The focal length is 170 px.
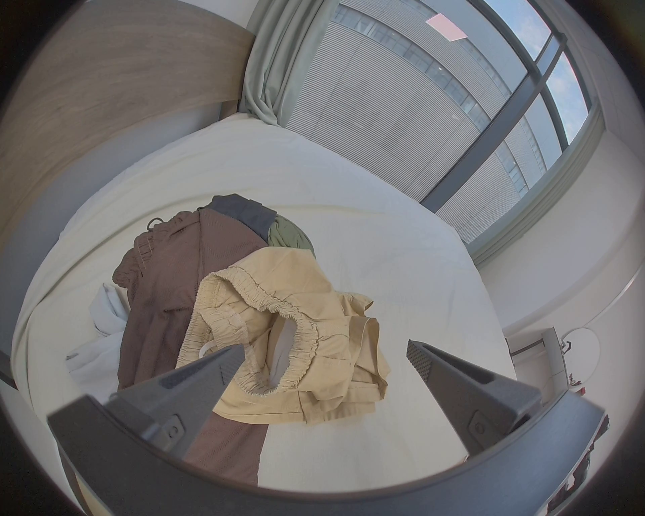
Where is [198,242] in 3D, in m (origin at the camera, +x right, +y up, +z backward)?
(-0.192, 0.026, -0.233)

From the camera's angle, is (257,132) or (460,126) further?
(460,126)

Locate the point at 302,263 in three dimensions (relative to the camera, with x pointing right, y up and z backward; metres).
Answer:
(-0.031, -0.007, -0.266)

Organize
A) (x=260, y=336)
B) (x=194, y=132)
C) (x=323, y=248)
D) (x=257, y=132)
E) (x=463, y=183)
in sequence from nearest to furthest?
1. (x=260, y=336)
2. (x=323, y=248)
3. (x=194, y=132)
4. (x=257, y=132)
5. (x=463, y=183)

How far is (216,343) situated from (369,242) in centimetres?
48.0

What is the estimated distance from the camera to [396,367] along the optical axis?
32.3 centimetres

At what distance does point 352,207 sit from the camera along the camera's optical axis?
62.0 cm

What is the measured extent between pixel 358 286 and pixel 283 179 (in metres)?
0.401

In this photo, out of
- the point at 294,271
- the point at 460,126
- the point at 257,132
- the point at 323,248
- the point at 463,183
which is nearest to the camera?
the point at 294,271

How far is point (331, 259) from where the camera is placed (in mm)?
418

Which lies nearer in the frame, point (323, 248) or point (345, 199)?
point (323, 248)

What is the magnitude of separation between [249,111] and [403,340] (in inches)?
48.87

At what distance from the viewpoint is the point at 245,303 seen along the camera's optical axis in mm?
214

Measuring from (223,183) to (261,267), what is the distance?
0.304 m

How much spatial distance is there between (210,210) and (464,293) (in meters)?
1.026

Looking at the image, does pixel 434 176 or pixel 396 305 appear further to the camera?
pixel 434 176

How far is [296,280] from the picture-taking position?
0.829 feet

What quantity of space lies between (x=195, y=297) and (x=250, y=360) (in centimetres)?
10.7

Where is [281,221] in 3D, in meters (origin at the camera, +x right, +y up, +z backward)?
(-0.087, 0.079, -0.363)

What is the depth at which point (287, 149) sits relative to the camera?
693 millimetres

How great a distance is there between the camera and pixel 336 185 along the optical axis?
2.212ft

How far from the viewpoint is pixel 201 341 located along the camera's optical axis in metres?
0.175

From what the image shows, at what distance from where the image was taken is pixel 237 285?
20.5 centimetres
